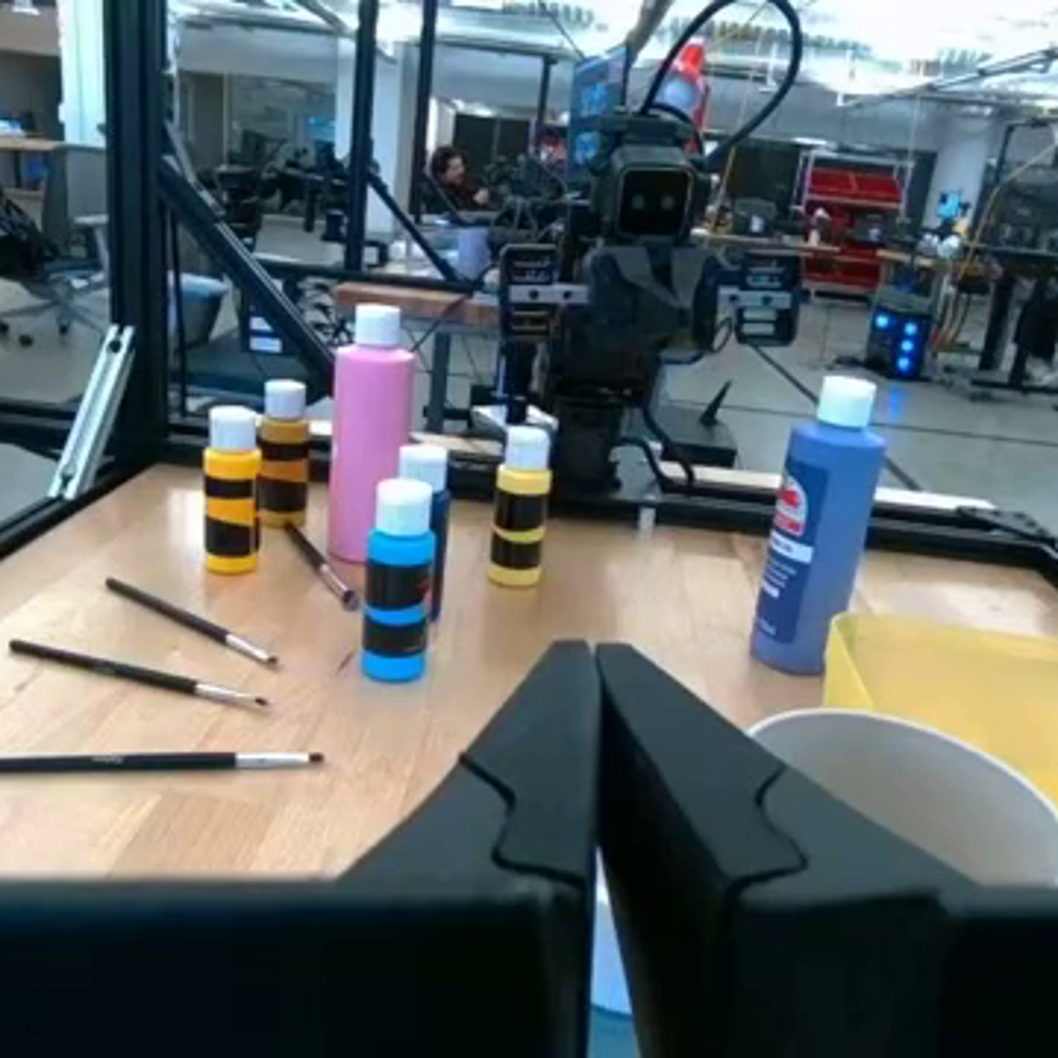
Q: If the blue bottle @ x=839, y=451 were in the middle of the frame, which direction, left or right, would the camera turn to put the white cap @ x=401, y=495 there instead?
A: left
Q: A point further along the ray from the blue bottle @ x=839, y=451 past the white cap @ x=401, y=495 lies on which side of the white cap @ x=401, y=495, right or left?
A: left
